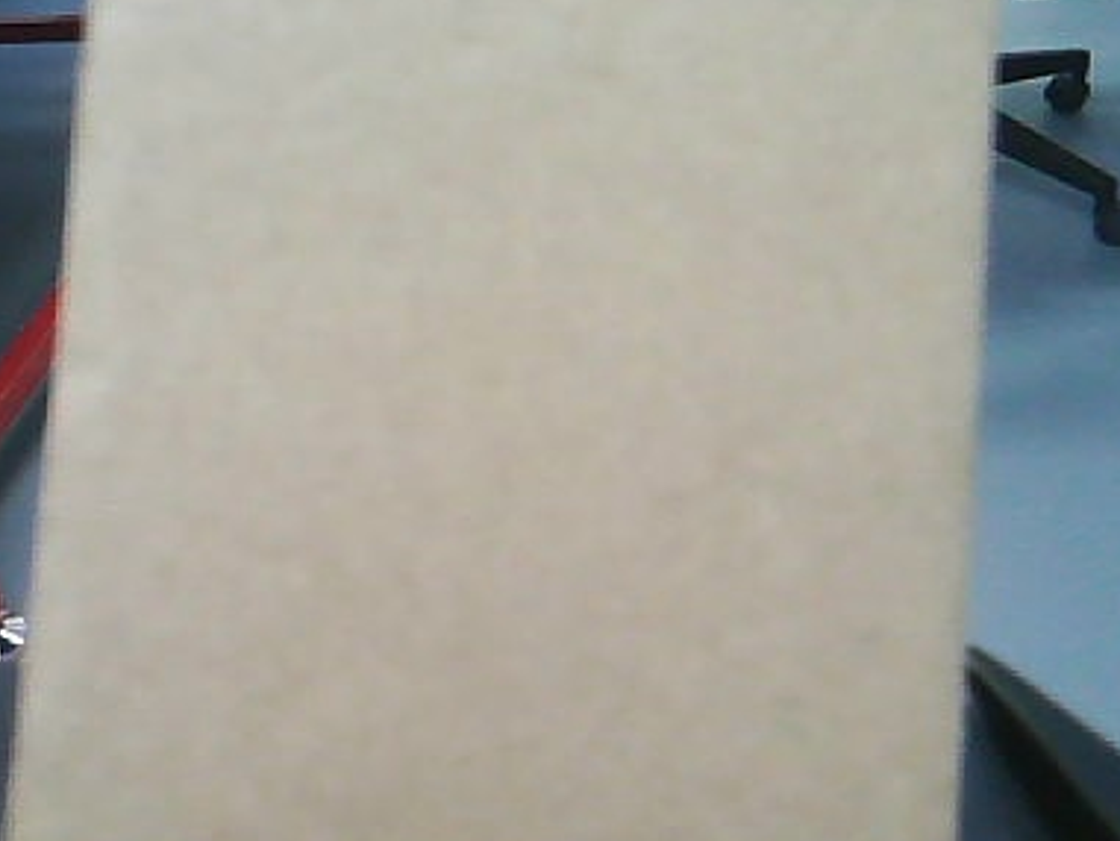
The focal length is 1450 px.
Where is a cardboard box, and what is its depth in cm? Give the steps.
Position in the image: (521, 407)
Edges: (58, 380), (974, 426)
Span in the image = √((974 - 58)² + (426 - 380)²) = 917 px
Physical span ≈ 4.8 cm
Distance = focal length × physical span / span in the image = 1450 × 4.8 / 917 = 7.6 cm
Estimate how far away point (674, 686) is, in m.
0.075
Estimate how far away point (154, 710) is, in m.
0.076
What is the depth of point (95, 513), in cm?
7.6
